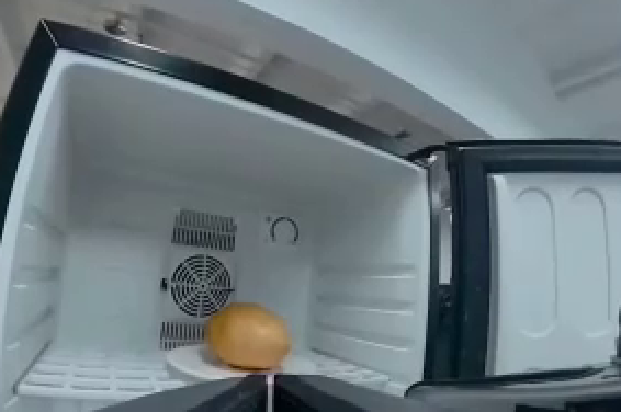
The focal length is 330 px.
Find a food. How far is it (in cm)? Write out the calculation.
Location: (251, 334)
Endpoints: (205, 337), (290, 337)
Span in the image = 290 - 205 = 85 px
Real span ~ 8.5 cm
Depth = focal length * real span / span in the image = 330 * 8.5 / 85 = 33.0 cm
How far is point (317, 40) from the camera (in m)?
1.389
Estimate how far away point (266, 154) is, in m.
0.339
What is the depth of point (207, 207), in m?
0.451
